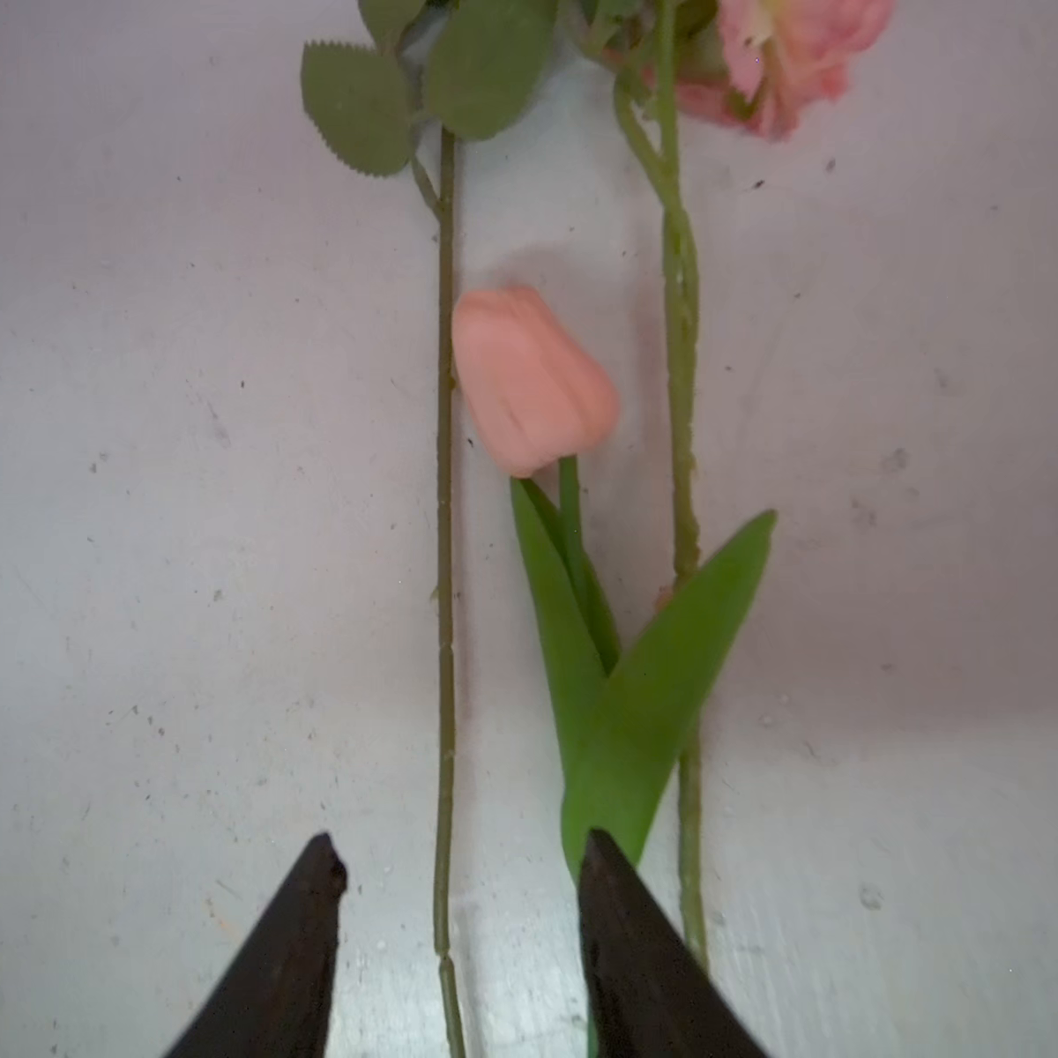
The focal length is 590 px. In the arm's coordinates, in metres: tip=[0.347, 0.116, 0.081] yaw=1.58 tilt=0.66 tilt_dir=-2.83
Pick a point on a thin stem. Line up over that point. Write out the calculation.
Thin stem: pixel (443, 550)
Spot straight below the gripper: (512, 770)
Gap right in the image ~ -0.019 m
Gap up in the image ~ 0.057 m
Image right, in the arm's axes = (cos(yaw), sin(yaw)) = (cos(1.58), sin(1.58)) = (-0.009, 1.000)
Image up, in the arm's axes = (-sin(yaw), cos(yaw)) = (-1.000, -0.009)
Move = gap right * image right + gap up * image up = -0.019 * (-0.009, 1.000) + 0.057 * (-1.000, -0.009) = (-0.057, -0.020) m
New position = tip + move = (0.347, 0.116) + (-0.057, -0.020) = (0.290, 0.096) m
Distance to move = sqrt((-0.057)**2 + (-0.020)**2) = 0.060 m
Lined up before moving (within 0.02 m)? 0.060 >= 0.02, so no
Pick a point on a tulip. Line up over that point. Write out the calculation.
Tulip: pixel (528, 381)
Spot straight below the gripper: (512, 770)
Gap right in the image ~ 0.009 m
Gap up in the image ~ 0.090 m
Image right, in the arm's axes = (cos(yaw), sin(yaw)) = (cos(1.58), sin(1.58)) = (-0.009, 1.000)
Image up, in the arm's axes = (-sin(yaw), cos(yaw)) = (-1.000, -0.009)
Move = gap right * image right + gap up * image up = 0.009 * (-0.009, 1.000) + 0.090 * (-1.000, -0.009) = (-0.090, 0.008) m
New position = tip + move = (0.347, 0.116) + (-0.090, 0.008) = (0.257, 0.124) m
Distance to move = sqrt((-0.090)**2 + 0.008**2) = 0.090 m
Lined up before moving (within 0.02 m)? 0.090 >= 0.02, so no
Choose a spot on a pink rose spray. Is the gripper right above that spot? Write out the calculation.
Pink rose spray: pixel (799, 63)
Spot straight below the gripper: (512, 770)
Gap right in the image ~ 0.075 m
Gap up in the image ~ 0.162 m
Image right, in the arm's axes = (cos(yaw), sin(yaw)) = (cos(1.58), sin(1.58)) = (-0.009, 1.000)
Image up, in the arm's axes = (-sin(yaw), cos(yaw)) = (-1.000, -0.009)
Move = gap right * image right + gap up * image up = 0.075 * (-0.009, 1.000) + 0.162 * (-1.000, -0.009) = (-0.163, 0.074) m
New position = tip + move = (0.347, 0.116) + (-0.163, 0.074) = (0.184, 0.190) m
Distance to move = sqrt((-0.163)**2 + 0.074**2) = 0.179 m
Lined up (within 0.02 m)? 0.179 >= 0.02, so no
